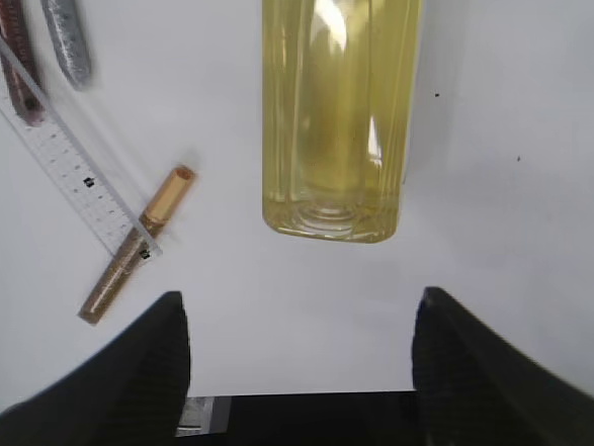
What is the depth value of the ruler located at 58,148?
~268 millimeters
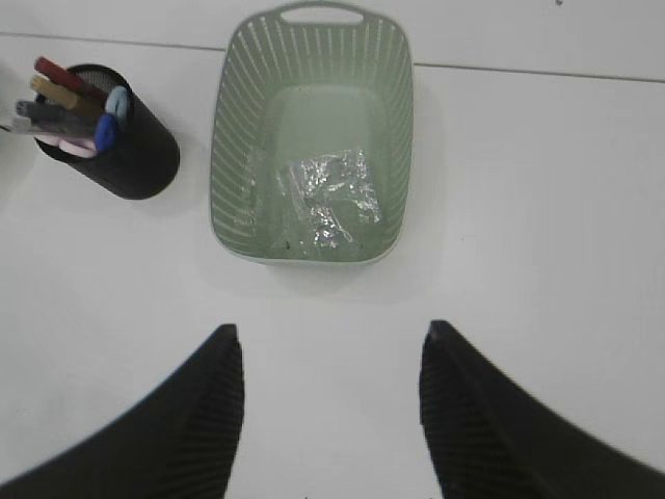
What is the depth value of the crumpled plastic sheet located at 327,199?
~464 millimeters
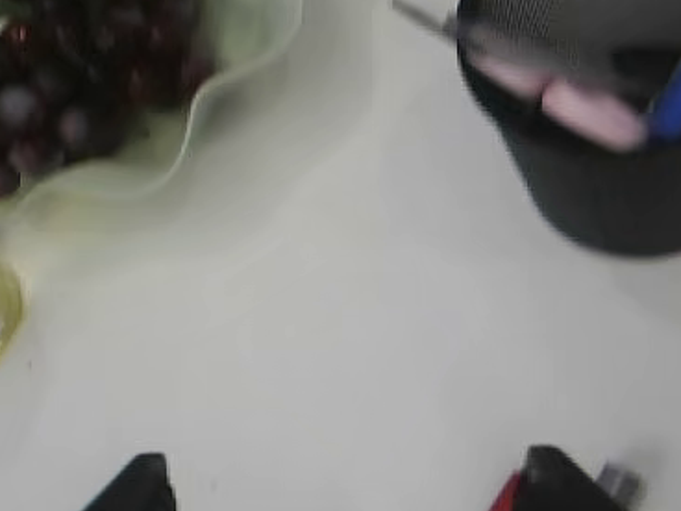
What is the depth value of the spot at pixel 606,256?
~313 millimeters
